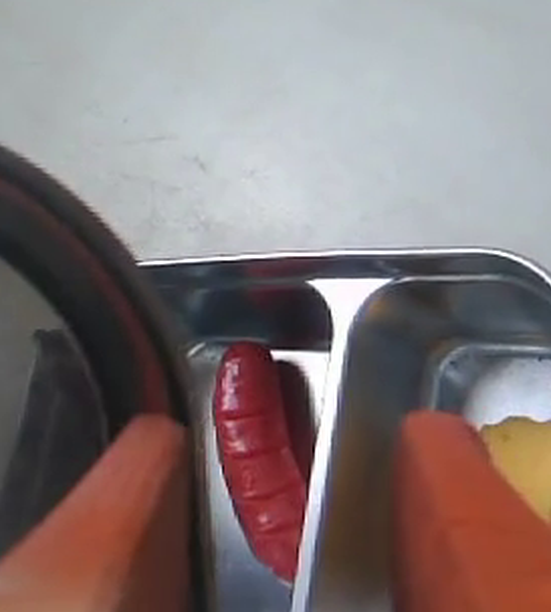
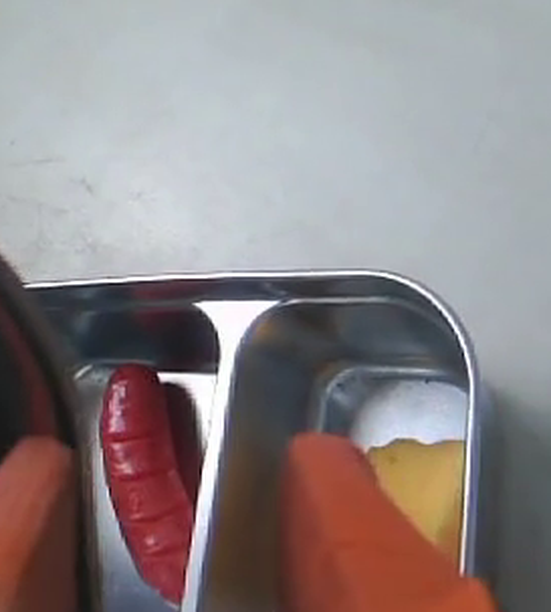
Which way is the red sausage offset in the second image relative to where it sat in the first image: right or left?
left

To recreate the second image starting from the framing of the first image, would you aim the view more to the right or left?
right

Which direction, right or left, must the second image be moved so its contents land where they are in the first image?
right

